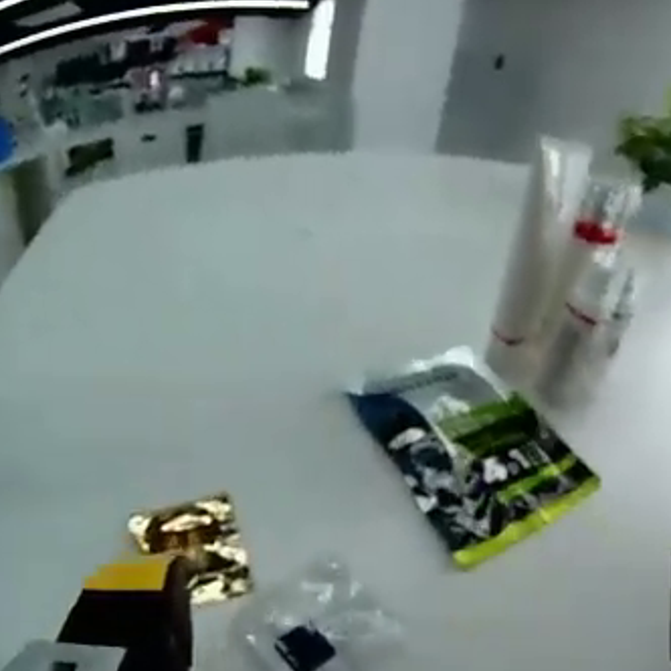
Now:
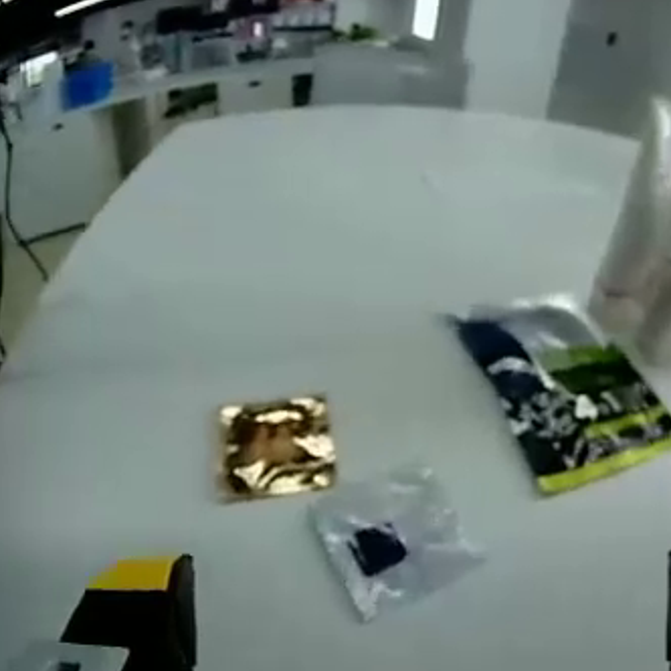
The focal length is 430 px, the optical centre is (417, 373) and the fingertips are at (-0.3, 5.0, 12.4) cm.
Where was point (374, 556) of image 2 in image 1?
[304, 657]
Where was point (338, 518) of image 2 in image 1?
[261, 622]
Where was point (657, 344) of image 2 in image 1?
[561, 387]
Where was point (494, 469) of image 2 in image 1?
[407, 551]
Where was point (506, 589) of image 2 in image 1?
[438, 670]
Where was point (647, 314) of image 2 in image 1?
[548, 358]
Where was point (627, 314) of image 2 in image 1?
[527, 360]
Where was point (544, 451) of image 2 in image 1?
[456, 524]
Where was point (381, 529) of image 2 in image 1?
[305, 628]
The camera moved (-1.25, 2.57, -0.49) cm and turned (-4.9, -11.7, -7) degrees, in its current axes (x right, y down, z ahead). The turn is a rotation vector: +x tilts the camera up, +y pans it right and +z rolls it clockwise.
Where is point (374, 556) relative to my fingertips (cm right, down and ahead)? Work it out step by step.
Match in image 1: (304, 657)
Lens distortion: too large to triangulate
Depth ≈ 18.2 cm
Right of the camera ≈ -1.9 cm
Down from the camera ≈ 8.3 cm
Offset = (right, down, depth) - fingertips = (-1.9, 8.3, 18.2) - (-0.3, 5.0, 12.4) = (-1.6, 3.3, 5.8) cm
Between the fingers? no
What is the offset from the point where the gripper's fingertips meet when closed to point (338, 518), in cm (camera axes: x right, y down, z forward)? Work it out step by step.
Match in image 1: (261, 622)
Lens distortion: too large to triangulate
Depth ≈ 19.4 cm
Right of the camera ≈ -3.8 cm
Down from the camera ≈ 6.9 cm
Offset = (right, down, depth) - fingertips = (-3.8, 6.9, 19.4) - (-0.3, 5.0, 12.4) = (-3.5, 1.9, 7.0) cm
Between the fingers? no
